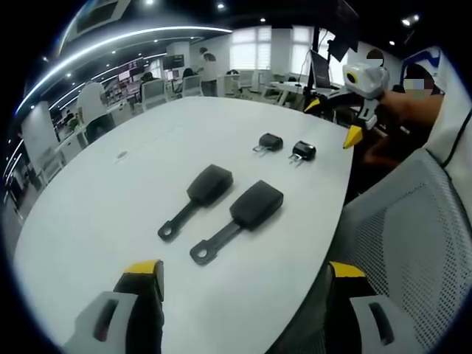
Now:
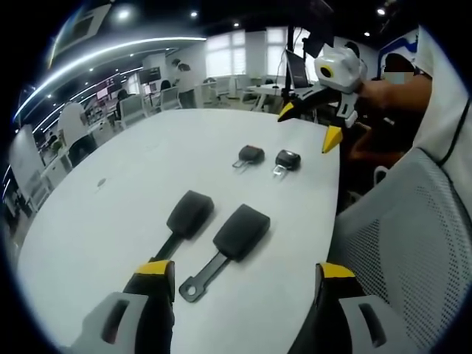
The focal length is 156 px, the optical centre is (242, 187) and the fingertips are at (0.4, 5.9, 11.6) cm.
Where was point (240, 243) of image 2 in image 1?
[254, 214]
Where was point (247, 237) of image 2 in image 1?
[261, 209]
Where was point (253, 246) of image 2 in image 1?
[266, 218]
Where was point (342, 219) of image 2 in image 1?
[349, 209]
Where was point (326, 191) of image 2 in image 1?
[337, 182]
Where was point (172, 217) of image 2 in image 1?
[193, 187]
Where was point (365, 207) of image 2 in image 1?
[372, 198]
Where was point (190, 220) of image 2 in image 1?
[209, 190]
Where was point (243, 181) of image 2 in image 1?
[261, 163]
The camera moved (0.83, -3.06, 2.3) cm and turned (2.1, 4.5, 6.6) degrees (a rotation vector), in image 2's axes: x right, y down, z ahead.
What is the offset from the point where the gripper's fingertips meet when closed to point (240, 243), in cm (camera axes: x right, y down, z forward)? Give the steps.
Same point in image 1: (254, 214)
Lens distortion: too large to triangulate
Depth ~ 19.2 cm
Right of the camera ~ -0.4 cm
Down from the camera ~ 7.2 cm
From the fingertips = (right, down, depth) - fingertips = (-0.4, 7.2, 19.2) - (0.4, 5.9, 11.6) = (-0.8, 1.3, 7.6) cm
Between the fingers? no
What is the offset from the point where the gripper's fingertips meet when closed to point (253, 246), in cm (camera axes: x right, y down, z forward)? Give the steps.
Same point in image 1: (266, 218)
Lens distortion: too large to triangulate
Depth ~ 20.3 cm
Right of the camera ~ 1.4 cm
Down from the camera ~ 8.1 cm
From the fingertips = (right, down, depth) - fingertips = (1.4, 8.1, 20.3) - (0.4, 5.9, 11.6) = (1.0, 2.2, 8.7) cm
Between the fingers? no
